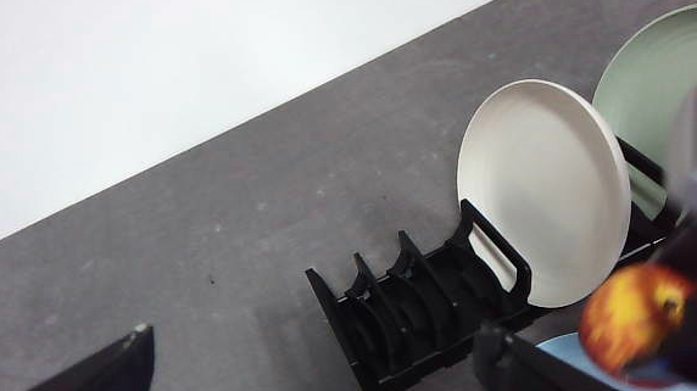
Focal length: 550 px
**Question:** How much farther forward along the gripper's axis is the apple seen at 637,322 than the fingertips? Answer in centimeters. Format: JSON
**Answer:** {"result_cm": 12.0}

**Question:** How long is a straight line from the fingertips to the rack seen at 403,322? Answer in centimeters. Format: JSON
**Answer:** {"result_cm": 41.6}

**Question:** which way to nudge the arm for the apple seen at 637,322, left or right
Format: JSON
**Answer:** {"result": "right"}

